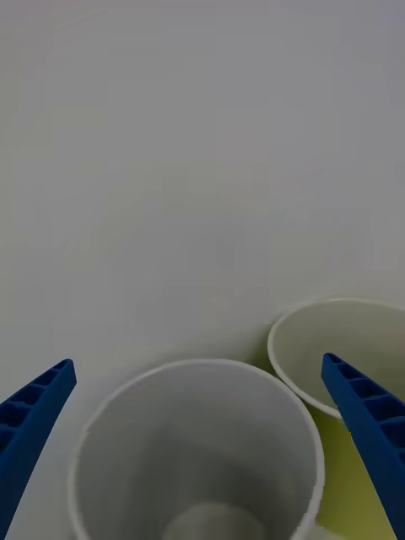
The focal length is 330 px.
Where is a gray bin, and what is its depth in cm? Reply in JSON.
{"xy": [194, 440], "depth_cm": 38.2}
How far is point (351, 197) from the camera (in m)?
0.419
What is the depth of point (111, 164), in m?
0.306
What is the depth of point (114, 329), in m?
0.356
